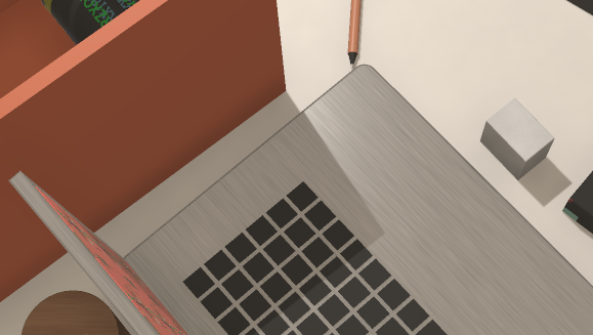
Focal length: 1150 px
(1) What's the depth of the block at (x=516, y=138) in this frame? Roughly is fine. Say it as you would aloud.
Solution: seventy-nine centimetres
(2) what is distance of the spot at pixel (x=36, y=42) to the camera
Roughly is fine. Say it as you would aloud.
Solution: eighty-seven centimetres
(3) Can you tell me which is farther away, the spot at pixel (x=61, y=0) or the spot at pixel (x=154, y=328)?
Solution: the spot at pixel (x=61, y=0)
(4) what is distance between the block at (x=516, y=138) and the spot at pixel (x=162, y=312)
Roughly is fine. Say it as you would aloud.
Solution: twenty-seven centimetres
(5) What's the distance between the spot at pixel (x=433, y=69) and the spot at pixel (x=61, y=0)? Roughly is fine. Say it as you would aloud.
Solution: twenty-eight centimetres
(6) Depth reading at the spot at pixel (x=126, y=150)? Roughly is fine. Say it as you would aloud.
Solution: seventy-five centimetres
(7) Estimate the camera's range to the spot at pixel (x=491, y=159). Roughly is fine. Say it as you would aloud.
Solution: eighty-three centimetres
